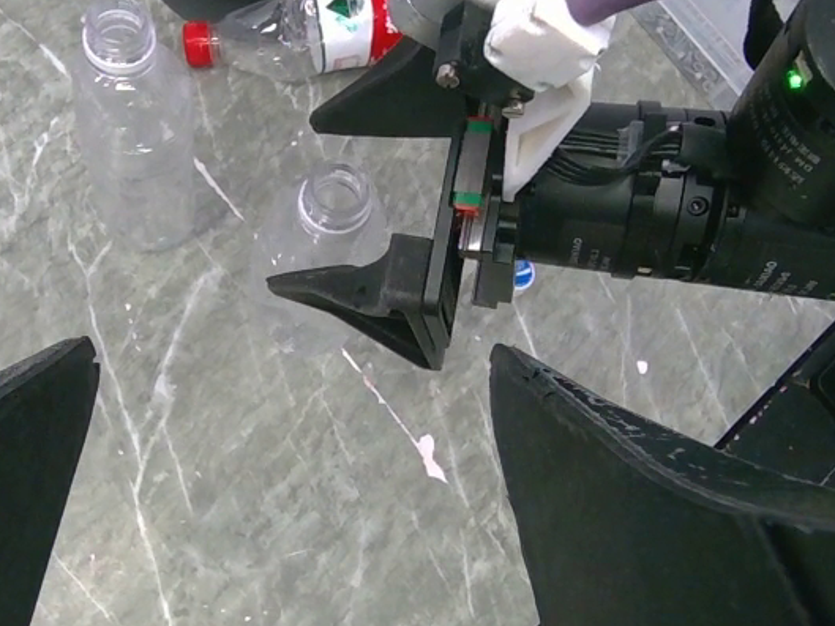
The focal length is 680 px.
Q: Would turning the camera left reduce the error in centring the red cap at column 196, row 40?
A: Yes
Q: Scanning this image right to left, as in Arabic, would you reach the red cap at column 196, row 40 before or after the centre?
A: After
